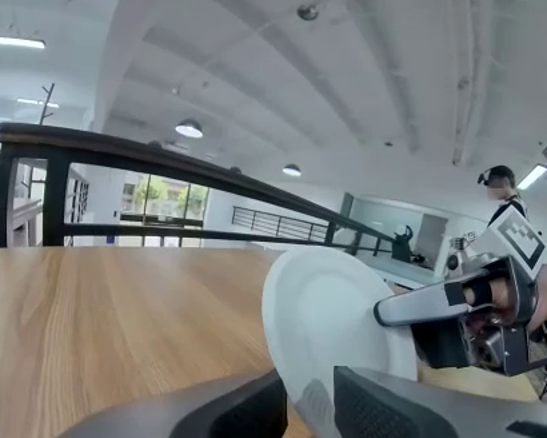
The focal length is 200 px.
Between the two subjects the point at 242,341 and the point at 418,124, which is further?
the point at 418,124

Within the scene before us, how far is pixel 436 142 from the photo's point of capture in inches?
158.94

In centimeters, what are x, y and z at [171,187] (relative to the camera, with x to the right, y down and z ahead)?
(-407.0, -134.5, 810.4)

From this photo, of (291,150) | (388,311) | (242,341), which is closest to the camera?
(388,311)

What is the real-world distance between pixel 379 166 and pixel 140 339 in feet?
22.013

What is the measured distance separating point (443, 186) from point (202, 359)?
645.5 cm

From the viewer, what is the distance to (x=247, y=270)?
1.589 ft

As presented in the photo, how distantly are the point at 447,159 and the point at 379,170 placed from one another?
2.008 meters

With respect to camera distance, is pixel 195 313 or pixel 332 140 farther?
pixel 332 140

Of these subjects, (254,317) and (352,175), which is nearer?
(254,317)

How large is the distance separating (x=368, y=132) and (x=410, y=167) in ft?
5.133

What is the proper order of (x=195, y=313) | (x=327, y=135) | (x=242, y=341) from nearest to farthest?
(x=242, y=341), (x=195, y=313), (x=327, y=135)

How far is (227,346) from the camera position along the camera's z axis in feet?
0.633

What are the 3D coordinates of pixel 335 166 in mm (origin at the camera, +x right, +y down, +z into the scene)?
(2008, -1824, 6625)

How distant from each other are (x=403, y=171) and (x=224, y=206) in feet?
22.874

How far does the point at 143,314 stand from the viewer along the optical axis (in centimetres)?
21.9

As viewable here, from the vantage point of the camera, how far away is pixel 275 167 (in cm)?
794.3

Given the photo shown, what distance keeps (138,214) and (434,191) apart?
1007.3cm

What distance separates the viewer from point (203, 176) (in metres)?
0.728

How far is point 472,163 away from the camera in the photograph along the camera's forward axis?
3.797 meters

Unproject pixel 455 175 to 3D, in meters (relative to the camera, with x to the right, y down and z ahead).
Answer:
(4.773, -1.472, 4.203)

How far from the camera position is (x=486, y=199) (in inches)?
140.49

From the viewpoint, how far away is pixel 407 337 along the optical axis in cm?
14.1
